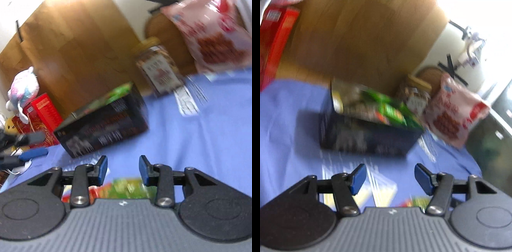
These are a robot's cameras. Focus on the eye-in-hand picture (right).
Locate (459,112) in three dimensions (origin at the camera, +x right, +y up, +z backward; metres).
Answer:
(0.269, 0.051, -0.480)

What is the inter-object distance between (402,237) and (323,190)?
2.59 inches

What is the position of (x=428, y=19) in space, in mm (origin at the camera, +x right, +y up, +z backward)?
(125, 331, -344)

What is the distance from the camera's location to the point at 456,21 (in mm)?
372

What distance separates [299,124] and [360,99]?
15.5cm

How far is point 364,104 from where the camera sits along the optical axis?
343 millimetres

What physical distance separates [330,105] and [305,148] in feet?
0.264

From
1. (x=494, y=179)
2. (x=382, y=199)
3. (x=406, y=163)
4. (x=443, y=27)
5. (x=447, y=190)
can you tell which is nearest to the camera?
(x=447, y=190)

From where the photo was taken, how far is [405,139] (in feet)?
0.948

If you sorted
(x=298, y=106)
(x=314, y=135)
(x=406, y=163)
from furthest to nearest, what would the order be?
(x=406, y=163) → (x=298, y=106) → (x=314, y=135)

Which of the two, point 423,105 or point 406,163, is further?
point 423,105

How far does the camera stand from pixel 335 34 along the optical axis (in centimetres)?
32.1

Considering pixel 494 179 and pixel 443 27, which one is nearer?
pixel 443 27

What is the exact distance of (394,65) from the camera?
1.436 ft

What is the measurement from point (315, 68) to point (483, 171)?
2.641 feet

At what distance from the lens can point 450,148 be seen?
495 millimetres

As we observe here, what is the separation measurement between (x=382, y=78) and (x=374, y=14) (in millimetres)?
216

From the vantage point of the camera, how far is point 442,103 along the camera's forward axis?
0.504 meters

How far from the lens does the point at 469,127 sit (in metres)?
0.485

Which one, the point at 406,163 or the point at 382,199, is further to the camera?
the point at 406,163

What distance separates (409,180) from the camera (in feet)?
0.915

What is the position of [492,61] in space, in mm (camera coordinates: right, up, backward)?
(538, 341, -535)

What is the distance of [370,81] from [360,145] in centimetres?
27.3
